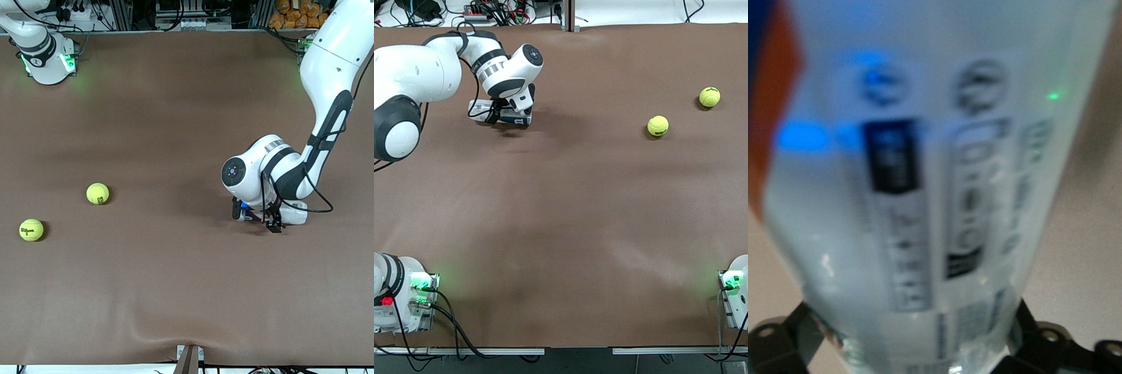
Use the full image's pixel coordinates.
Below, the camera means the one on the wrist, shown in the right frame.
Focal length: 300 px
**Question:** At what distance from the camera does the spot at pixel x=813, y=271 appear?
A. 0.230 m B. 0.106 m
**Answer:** B

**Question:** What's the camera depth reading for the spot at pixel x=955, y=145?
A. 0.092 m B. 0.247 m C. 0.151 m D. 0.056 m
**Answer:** A

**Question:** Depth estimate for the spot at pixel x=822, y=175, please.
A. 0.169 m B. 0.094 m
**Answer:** B

